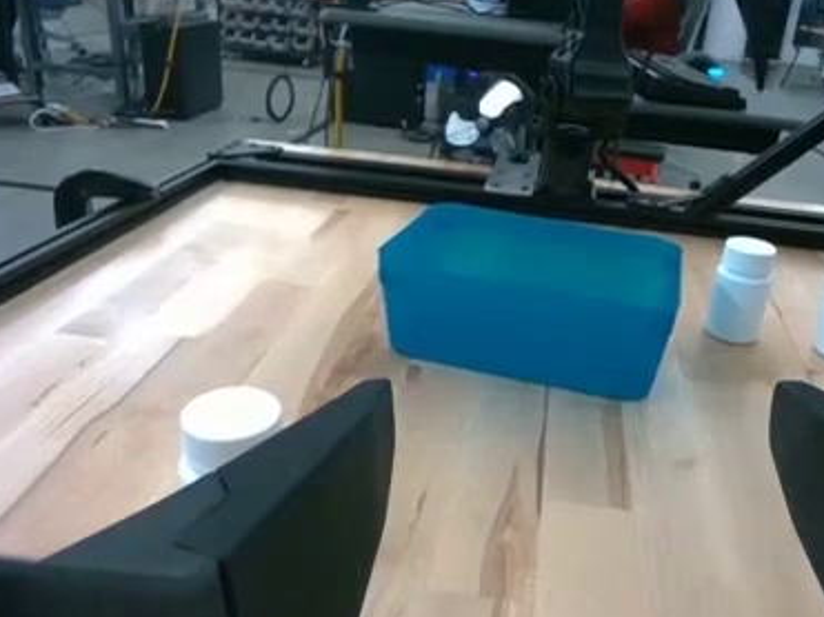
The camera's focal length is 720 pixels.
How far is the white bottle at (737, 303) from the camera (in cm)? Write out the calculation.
True span: about 8.2 cm
Opposite edges: (730, 342), (751, 238)
Apparent span = sqrt((751 - 730)^2 + (342 - 238)^2) = 106 px
Depth = focal length * true span / apparent span = 720 * 8.2 / 106 = 55.7 cm
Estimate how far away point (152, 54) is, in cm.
346.2
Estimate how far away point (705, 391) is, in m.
0.486
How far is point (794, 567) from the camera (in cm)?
34.8
